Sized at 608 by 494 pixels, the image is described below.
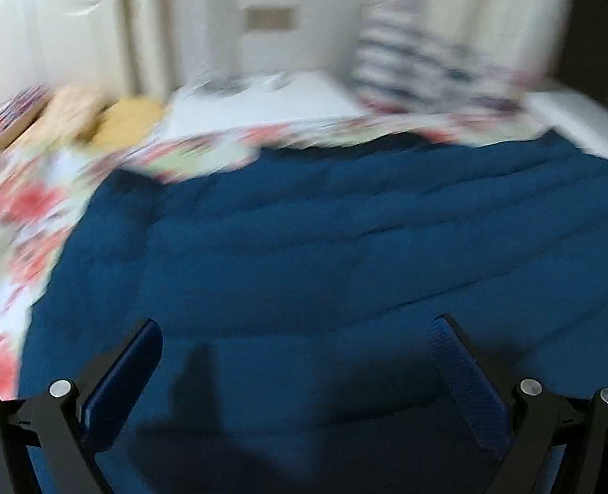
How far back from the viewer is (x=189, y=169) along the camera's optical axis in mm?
326

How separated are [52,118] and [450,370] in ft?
3.187

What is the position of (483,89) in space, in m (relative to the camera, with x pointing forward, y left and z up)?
(0.479, -0.340, 0.290)

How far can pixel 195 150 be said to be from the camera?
1.160ft

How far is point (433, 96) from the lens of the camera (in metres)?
0.741

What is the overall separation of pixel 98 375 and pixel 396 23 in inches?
36.98

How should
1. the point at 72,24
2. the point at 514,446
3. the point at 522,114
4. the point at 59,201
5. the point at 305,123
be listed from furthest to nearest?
1. the point at 72,24
2. the point at 522,114
3. the point at 305,123
4. the point at 59,201
5. the point at 514,446

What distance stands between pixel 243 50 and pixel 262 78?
0.129 m

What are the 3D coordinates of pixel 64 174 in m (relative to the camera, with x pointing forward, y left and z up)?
(0.319, 0.309, 0.090)

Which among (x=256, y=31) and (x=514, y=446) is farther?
(x=256, y=31)

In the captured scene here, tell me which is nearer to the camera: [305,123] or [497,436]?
[497,436]

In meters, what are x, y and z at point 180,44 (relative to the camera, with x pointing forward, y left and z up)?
(0.840, 0.402, 0.659)

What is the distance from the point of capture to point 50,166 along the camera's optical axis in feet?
1.034

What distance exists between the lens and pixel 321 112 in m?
0.779

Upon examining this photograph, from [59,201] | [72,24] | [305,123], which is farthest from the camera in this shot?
[72,24]

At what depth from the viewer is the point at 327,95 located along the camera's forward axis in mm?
870

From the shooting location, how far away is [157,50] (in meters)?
0.782

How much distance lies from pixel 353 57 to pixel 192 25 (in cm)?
59.4

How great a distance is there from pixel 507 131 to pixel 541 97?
0.145 metres

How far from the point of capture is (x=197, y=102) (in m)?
0.832

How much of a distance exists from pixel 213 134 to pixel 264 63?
770 mm

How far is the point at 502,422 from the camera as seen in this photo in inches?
2.34
